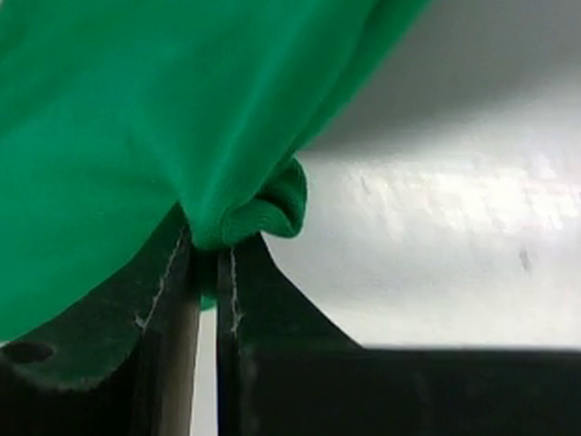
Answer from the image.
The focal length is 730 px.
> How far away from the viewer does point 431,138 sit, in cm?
That's 25.2 centimeters.
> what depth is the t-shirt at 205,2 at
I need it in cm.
Maybe 25.9 centimeters.
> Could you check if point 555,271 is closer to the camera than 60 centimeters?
Yes
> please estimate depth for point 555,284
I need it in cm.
Roughly 24.2 centimeters.
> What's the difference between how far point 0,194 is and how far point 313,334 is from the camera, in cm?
About 17.6 centimeters further away.
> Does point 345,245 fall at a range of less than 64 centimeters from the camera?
Yes
